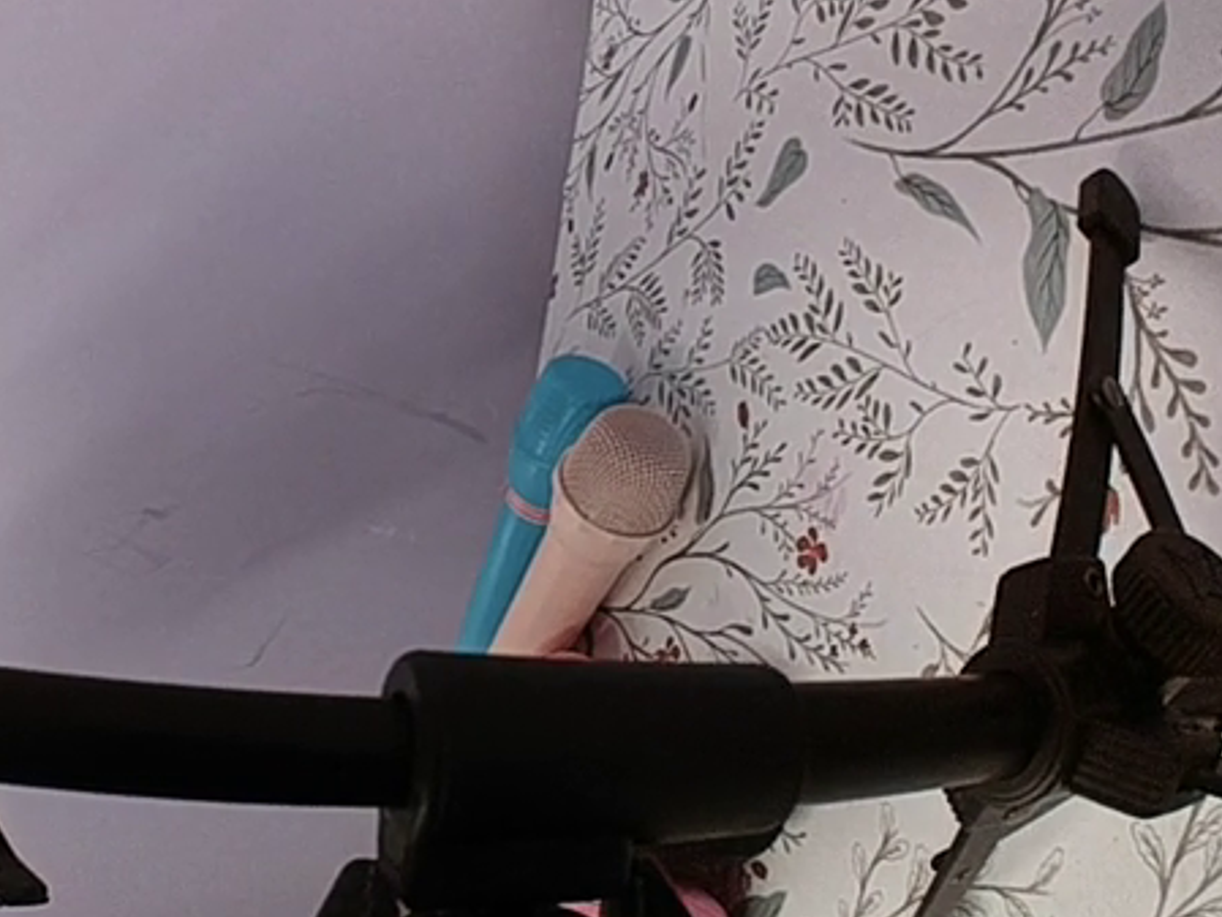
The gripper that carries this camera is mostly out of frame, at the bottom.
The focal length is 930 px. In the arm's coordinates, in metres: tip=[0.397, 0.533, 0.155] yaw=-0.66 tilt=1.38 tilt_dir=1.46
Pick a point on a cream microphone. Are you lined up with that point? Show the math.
Cream microphone: at (624, 474)
Spot straight below the gripper: (1190, 807)
Offset right in the image ≈ -0.151 m
Offset up in the image ≈ 0.149 m
Image right, in the arm's axes = (cos(yaw), sin(yaw)) = (cos(-0.66), sin(-0.66)) = (0.790, -0.613)
Image up, in the arm's axes = (-sin(yaw), cos(yaw)) = (0.613, 0.790)
Move = offset right * image right + offset up * image up = -0.151 * (0.790, -0.613) + 0.149 * (0.613, 0.790) = (-0.028, 0.210) m
Target = tip + move = (0.397, 0.533) + (-0.028, 0.210) = (0.369, 0.743) m
Distance to move = sqrt((-0.028)^2 + 0.210^2) = 0.212 m
Lined up (within 0.02 m)? 0.212 >= 0.02, so no
